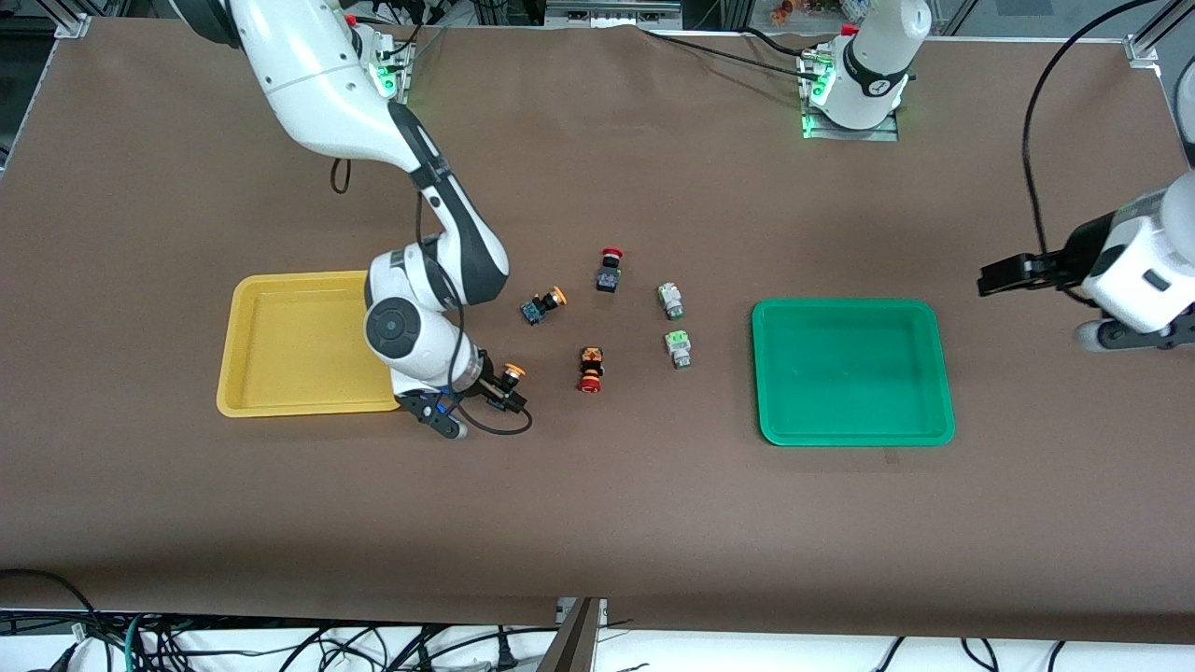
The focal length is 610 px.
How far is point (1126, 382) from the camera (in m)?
1.083
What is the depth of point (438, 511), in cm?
100.9
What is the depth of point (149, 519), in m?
1.005
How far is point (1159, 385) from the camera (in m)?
1.082
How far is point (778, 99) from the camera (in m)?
1.274
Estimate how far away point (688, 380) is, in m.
1.082
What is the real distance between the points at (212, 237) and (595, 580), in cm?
95.9
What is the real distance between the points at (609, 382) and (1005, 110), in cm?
101.5
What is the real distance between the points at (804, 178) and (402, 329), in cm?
87.5
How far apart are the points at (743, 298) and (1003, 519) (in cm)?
56.2
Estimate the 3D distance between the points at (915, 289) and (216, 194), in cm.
136.5
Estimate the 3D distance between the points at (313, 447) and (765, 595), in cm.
78.9
